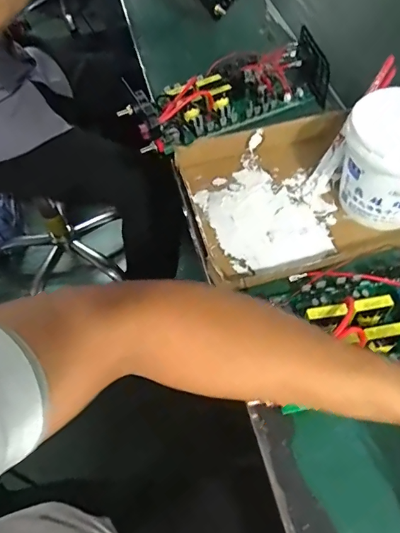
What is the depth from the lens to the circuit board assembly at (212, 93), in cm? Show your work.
Edges: (119, 117), (321, 49)
Actual size across the line of sight ≈ 32.7 cm
Size in the image = √((321 − 119)² + (117 − 49)²) = 213 px
Focal length ≈ 420 px
Depth = focal length × actual size ÷ size in the image = 420 × 32.7 ÷ 213 = 64.5 cm
